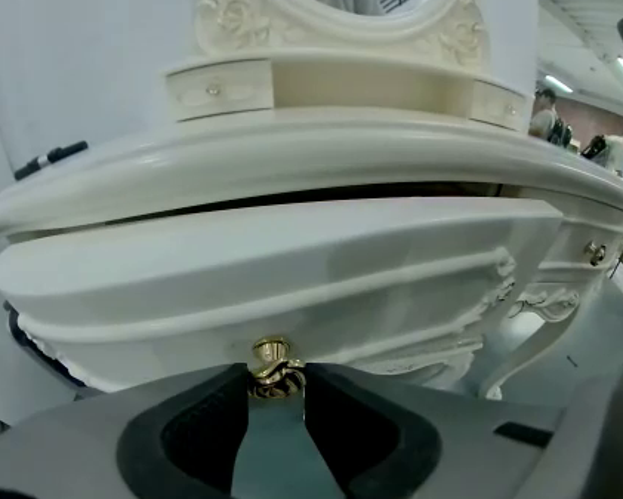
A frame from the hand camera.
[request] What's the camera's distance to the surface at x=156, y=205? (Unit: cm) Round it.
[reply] 8
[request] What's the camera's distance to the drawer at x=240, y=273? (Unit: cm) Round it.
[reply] 8
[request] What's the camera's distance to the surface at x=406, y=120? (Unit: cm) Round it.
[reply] 10
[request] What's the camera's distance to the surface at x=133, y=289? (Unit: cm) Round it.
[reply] 7
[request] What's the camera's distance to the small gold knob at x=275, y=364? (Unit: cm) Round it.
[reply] 9
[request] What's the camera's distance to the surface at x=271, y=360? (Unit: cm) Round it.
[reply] 10
